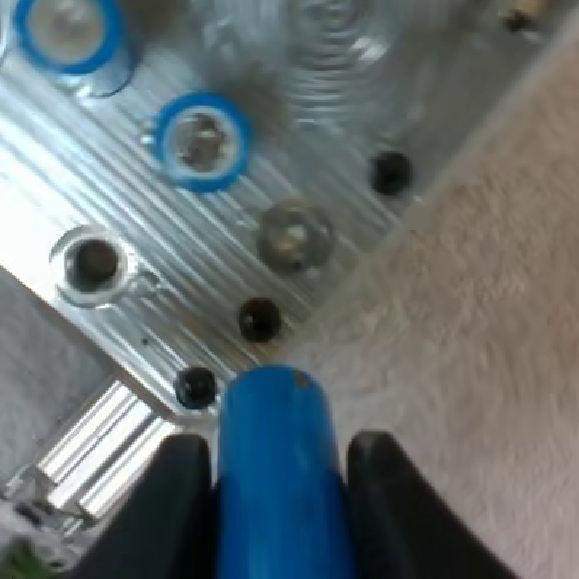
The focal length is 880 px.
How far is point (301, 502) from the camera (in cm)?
9.1
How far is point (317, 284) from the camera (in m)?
0.209
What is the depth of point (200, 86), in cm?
20.3
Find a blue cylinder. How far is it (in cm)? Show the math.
Location: (70, 26)
Edges: (22, 51), (124, 22)
Size in the image = √((124 − 22)² + (51 − 22)²) = 106 px
Physical size ≈ 1.9 cm
Distance = focal length × physical size ÷ size in the image = 880 × 1.9 ÷ 106 = 15.8 cm
